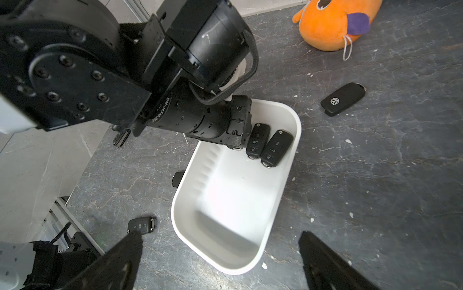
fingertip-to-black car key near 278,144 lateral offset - Right by 97 mm.
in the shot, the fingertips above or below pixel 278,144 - Below.
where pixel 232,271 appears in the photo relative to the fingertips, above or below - Below.
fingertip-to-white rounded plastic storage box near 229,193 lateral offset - Right by 10 mm.
